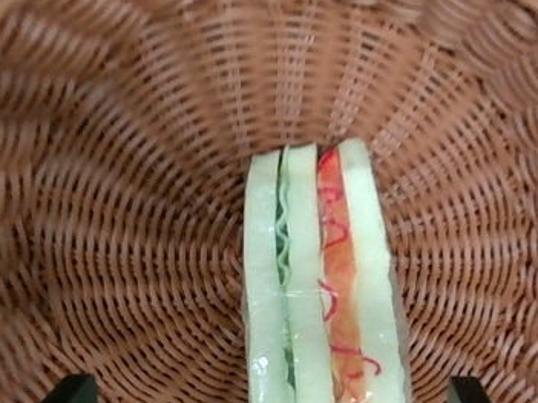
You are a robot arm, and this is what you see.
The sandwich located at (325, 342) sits 3cm from the gripper's fingertips.
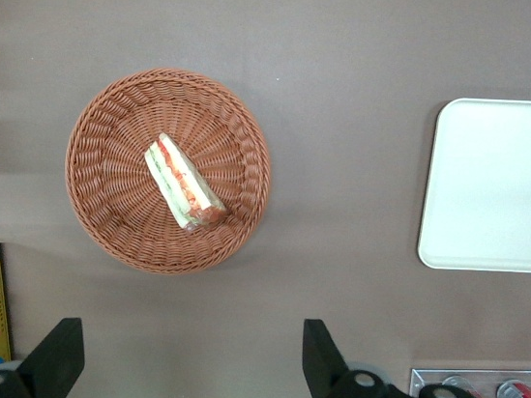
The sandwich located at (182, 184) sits 34cm from the gripper's fingertips.
